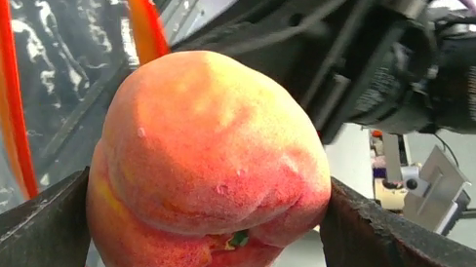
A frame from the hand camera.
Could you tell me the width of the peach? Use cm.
6.9

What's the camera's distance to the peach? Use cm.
9.8

